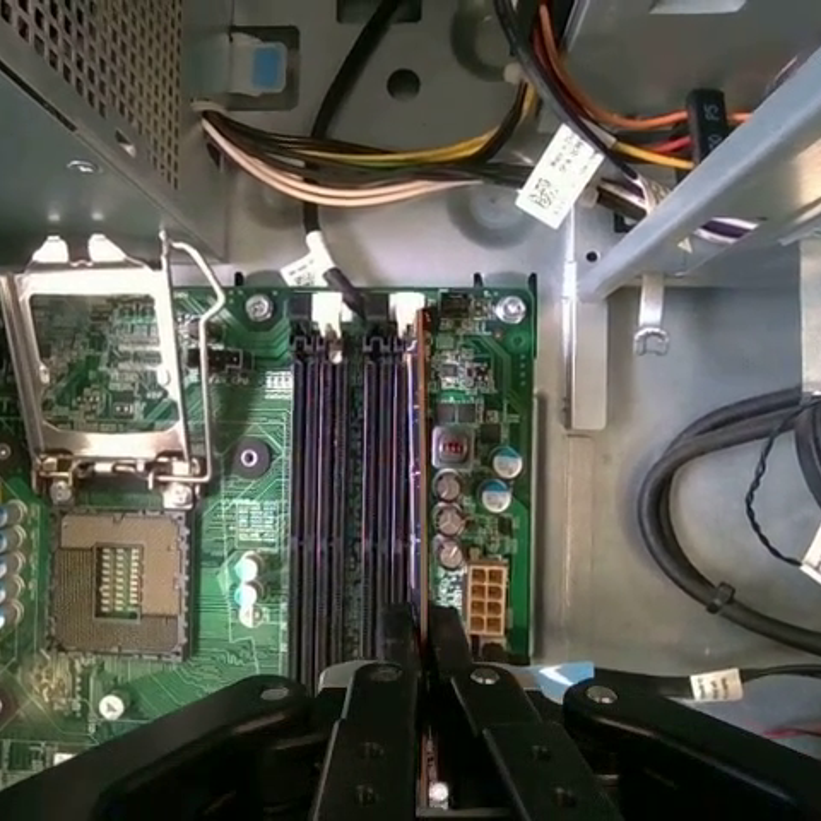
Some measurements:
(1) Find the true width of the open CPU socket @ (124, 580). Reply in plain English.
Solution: To grasp the open CPU socket @ (124, 580), the gripper must open about 0.039m.
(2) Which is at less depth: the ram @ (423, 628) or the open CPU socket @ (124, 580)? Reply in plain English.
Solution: Between the ram @ (423, 628) and the open CPU socket @ (124, 580), the one that comes first in depth is the ram.
